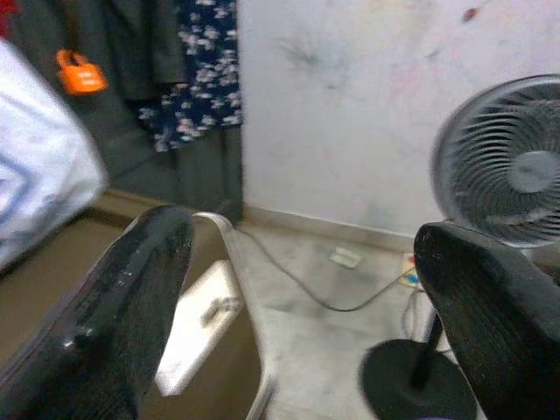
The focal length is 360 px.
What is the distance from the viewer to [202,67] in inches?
39.79

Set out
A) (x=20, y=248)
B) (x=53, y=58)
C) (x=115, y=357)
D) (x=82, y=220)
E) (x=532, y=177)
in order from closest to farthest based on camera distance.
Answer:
(x=115, y=357) < (x=20, y=248) < (x=82, y=220) < (x=532, y=177) < (x=53, y=58)

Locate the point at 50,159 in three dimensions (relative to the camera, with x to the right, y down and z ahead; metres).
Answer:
(-0.181, -0.040, 0.278)

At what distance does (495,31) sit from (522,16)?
67 millimetres

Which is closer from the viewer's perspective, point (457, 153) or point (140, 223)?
point (140, 223)

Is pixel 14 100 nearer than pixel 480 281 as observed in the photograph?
No

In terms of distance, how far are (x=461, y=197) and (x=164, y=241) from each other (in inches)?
22.80

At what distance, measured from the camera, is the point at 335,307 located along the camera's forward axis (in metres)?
1.145

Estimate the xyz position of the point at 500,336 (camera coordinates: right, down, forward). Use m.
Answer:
(0.041, 0.024, 0.066)

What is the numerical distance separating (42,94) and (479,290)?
13.68 inches

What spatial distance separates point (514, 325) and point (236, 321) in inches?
11.04

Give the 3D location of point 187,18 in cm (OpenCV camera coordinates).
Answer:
(-23.6, -48.5, 89.6)

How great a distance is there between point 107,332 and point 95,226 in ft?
1.008

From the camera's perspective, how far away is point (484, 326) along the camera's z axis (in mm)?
71

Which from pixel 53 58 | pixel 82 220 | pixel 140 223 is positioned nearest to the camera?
pixel 140 223

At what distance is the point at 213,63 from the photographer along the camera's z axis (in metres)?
1.021

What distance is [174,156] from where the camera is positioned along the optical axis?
1.017 metres

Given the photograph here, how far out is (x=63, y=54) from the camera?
0.639 meters

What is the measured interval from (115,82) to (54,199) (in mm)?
593

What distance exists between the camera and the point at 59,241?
308 millimetres

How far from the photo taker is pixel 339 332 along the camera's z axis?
106.1 cm

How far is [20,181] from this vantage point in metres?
0.251

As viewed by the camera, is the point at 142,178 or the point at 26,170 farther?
the point at 142,178
